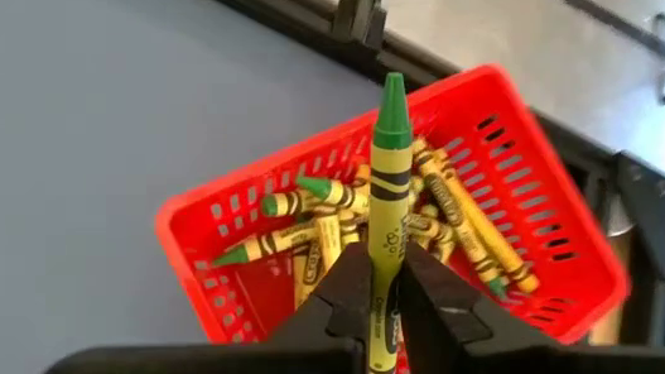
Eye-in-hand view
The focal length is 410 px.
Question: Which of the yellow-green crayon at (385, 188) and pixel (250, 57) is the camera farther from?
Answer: pixel (250, 57)

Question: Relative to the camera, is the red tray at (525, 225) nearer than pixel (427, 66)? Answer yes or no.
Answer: yes

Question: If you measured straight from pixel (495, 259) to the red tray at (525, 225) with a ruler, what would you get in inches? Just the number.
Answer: 0.8

